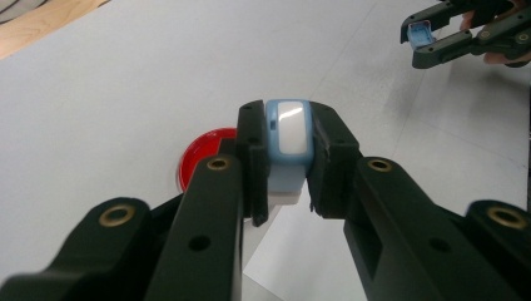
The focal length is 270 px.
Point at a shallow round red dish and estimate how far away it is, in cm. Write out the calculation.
Location: (203, 147)
Edge pixels: (177, 177), (224, 128)
Size in pixels = sqrt((224 - 177)^2 + (177 - 128)^2) = 68 px
True size: about 5.5 cm
Depth = focal length * true size / size in pixels = 270 * 5.5 / 68 = 21.8 cm
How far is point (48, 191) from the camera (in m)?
0.206
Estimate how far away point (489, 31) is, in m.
0.203
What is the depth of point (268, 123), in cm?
10.0
